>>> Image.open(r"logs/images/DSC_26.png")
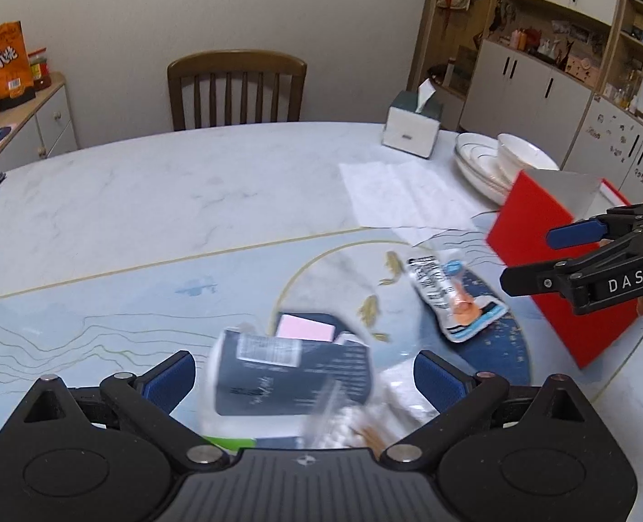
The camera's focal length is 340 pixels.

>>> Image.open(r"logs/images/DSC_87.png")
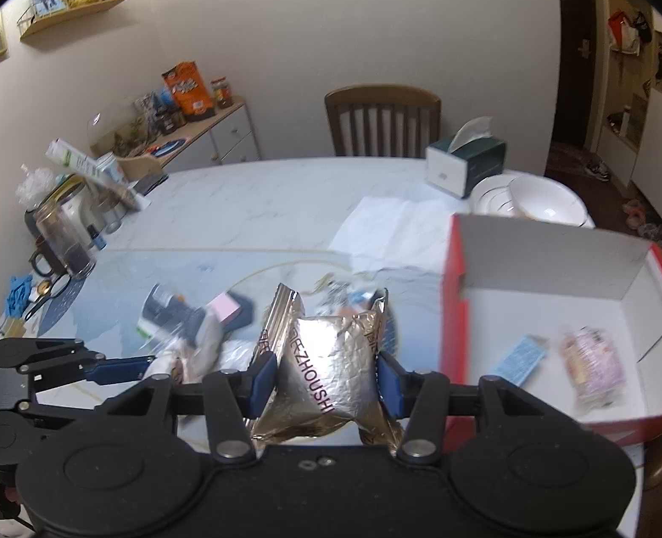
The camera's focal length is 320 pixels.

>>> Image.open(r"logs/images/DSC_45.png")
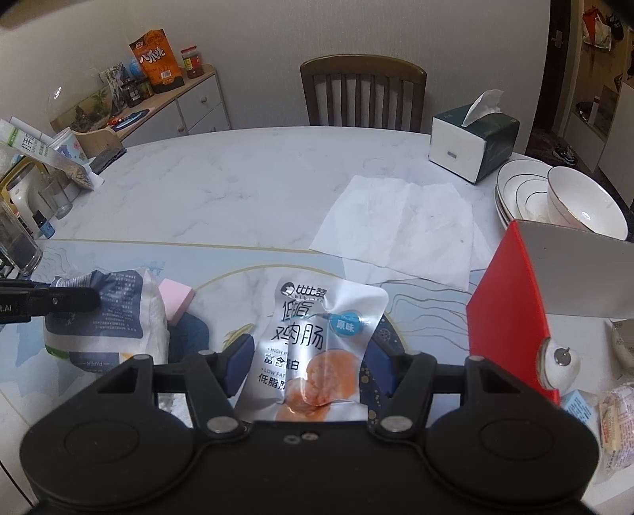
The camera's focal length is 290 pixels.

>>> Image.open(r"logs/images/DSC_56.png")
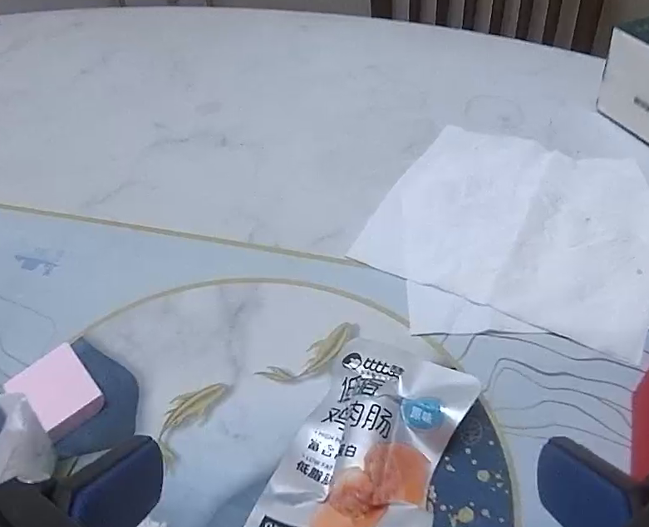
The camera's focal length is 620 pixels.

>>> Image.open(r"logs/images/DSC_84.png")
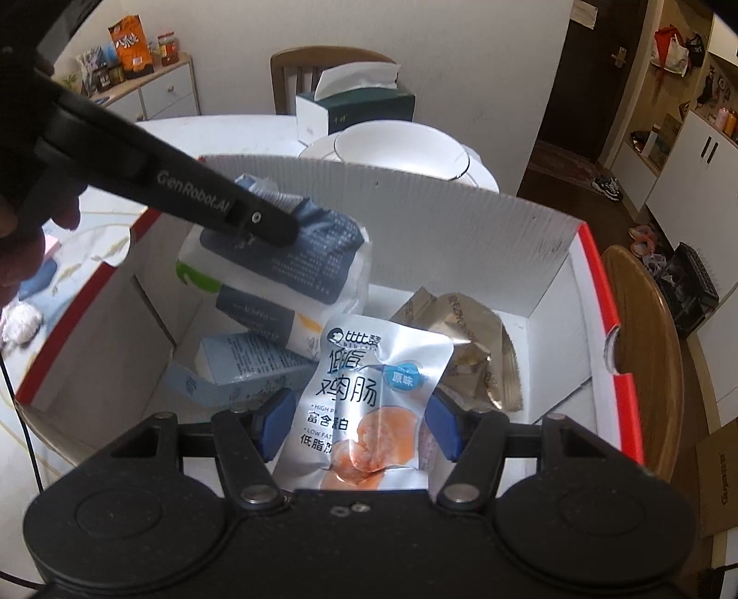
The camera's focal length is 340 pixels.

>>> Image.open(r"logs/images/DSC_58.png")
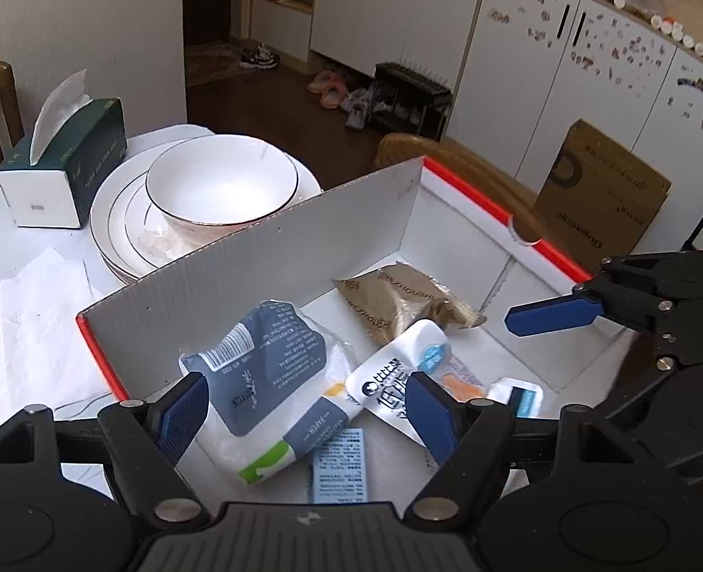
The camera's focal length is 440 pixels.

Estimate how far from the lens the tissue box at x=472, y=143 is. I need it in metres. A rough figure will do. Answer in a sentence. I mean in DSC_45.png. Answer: The tissue box at x=472, y=143 has a depth from the camera of 0.31 m.
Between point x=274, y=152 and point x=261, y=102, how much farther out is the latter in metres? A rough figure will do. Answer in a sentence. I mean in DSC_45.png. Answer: Relative to point x=274, y=152, point x=261, y=102 is further back by 0.61 m.
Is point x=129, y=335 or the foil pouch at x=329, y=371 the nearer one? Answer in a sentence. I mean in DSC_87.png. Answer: Measured from the camera, the closer of point x=129, y=335 and the foil pouch at x=329, y=371 is the foil pouch at x=329, y=371.
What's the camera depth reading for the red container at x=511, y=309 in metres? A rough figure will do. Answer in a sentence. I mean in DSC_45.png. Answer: From where the picture was taken, the red container at x=511, y=309 is about 0.15 m away.
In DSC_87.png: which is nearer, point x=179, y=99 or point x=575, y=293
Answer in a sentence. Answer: Looking at point x=179, y=99 and point x=575, y=293, the camera sits closer to point x=575, y=293.
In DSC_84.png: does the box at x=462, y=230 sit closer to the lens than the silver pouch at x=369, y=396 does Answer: no
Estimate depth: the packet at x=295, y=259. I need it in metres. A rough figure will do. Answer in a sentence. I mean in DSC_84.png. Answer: The camera depth at the packet at x=295, y=259 is 0.18 m.
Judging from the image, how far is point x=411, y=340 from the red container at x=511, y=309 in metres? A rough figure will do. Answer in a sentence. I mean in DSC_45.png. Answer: A straight line from point x=411, y=340 to the red container at x=511, y=309 would be 0.10 m long.
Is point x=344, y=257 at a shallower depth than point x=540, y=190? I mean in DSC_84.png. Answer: yes
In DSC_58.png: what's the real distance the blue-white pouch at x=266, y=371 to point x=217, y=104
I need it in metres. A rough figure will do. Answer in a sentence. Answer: The Euclidean distance from the blue-white pouch at x=266, y=371 to point x=217, y=104 measures 2.18 m.
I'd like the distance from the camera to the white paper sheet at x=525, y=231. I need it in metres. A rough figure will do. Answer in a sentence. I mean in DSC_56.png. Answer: The depth of the white paper sheet at x=525, y=231 is 0.34 m.
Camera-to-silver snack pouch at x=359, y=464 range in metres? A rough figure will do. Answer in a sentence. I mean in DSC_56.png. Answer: The silver snack pouch at x=359, y=464 has a depth from the camera of 0.24 m.
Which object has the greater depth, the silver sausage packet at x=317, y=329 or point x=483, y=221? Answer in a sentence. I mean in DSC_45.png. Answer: Between the silver sausage packet at x=317, y=329 and point x=483, y=221, the greater distance from the camera belongs to point x=483, y=221.
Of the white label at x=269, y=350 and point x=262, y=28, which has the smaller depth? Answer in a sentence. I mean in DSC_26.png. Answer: Of the white label at x=269, y=350 and point x=262, y=28, the camera is closer to the white label at x=269, y=350.
